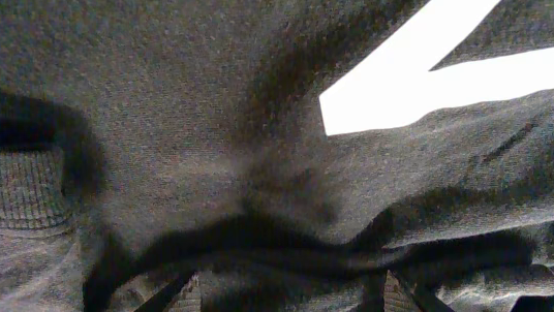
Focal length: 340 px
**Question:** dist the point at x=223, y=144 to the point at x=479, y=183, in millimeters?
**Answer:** 77 mm.

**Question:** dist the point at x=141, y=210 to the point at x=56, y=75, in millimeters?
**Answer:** 42 mm.

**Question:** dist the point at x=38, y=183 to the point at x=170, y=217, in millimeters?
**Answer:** 34 mm.

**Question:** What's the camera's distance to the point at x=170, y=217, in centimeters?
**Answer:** 10.3 cm.

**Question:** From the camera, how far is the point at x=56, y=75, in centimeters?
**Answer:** 7.8 cm.

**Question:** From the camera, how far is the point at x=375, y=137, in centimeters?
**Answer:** 8.8 cm.

